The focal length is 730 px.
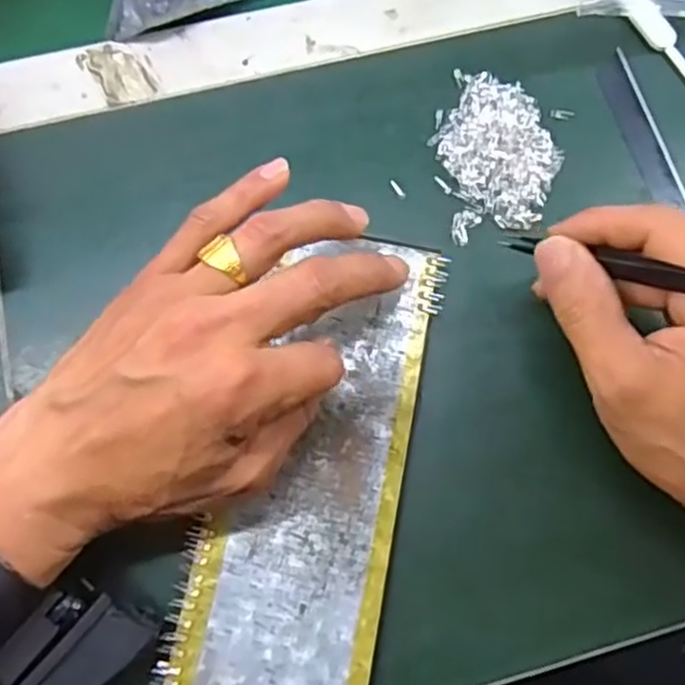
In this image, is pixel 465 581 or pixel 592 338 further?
pixel 465 581

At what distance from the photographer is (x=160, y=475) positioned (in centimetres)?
27.0

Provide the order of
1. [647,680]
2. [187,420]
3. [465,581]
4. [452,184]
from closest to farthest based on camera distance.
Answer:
[187,420], [465,581], [452,184], [647,680]

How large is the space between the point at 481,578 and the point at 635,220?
16.2 centimetres

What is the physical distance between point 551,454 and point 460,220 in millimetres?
116

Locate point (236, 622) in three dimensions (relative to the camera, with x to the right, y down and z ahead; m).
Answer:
(-0.043, 0.112, 0.316)

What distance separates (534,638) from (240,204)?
0.218 meters

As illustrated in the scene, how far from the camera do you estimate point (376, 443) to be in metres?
0.329

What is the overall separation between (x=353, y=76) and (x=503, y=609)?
0.262 m

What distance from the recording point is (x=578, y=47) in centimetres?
37.3

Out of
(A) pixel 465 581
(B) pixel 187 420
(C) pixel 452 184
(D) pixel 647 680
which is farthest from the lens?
(D) pixel 647 680

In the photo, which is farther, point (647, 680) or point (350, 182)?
point (647, 680)

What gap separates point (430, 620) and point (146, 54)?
0.998ft

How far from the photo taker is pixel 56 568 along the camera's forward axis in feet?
0.916

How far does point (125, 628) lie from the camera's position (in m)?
0.294

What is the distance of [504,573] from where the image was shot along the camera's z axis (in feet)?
1.062

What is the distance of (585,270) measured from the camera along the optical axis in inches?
11.25

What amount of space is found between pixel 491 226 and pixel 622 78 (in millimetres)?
114

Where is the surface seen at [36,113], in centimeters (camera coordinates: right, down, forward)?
(-15.6, -11.7, 36.3)

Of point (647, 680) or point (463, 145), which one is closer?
point (463, 145)

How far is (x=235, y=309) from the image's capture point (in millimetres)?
269

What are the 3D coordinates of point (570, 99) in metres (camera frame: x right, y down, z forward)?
(0.119, -0.128, 0.367)

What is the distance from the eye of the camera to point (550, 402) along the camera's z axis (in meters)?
0.333
